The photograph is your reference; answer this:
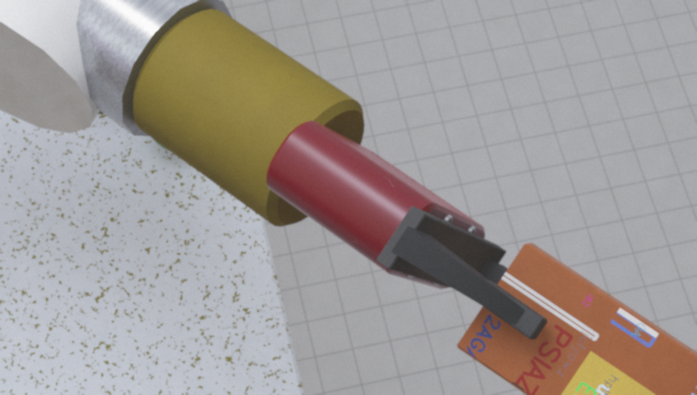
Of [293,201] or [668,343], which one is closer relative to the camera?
[668,343]

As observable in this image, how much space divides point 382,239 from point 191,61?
0.372 ft

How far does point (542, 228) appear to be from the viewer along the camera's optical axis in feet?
5.86

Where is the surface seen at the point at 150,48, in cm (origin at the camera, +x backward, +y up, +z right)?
(-57.9, 5.8, -7.7)

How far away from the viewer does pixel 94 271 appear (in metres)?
0.84

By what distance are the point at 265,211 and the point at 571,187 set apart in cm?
128.2

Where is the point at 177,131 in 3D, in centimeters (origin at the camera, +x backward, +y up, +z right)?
(-57.6, 2.6, -6.7)

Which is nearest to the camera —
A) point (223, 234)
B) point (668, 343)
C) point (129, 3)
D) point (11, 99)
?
point (668, 343)

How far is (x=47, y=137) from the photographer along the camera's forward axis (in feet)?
2.88

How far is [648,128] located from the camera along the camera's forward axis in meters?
1.85

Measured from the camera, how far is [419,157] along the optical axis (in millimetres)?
1825

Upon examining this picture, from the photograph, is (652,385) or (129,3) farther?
(129,3)

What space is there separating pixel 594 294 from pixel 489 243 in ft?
0.29

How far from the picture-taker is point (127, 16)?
22.81 inches

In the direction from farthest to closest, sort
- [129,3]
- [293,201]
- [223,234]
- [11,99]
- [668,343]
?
[223,234] > [11,99] > [129,3] > [293,201] > [668,343]

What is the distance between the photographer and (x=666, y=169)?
1.83 metres

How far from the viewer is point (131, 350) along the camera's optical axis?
821 millimetres

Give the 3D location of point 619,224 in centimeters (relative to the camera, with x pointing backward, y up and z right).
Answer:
(-179.1, -3.2, 32.8)

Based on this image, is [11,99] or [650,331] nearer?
[650,331]

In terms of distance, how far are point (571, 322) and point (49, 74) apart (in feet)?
0.77

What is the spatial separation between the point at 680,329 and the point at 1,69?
49.55 inches

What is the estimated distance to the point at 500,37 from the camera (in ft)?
6.25

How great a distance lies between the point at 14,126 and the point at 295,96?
36.7 centimetres
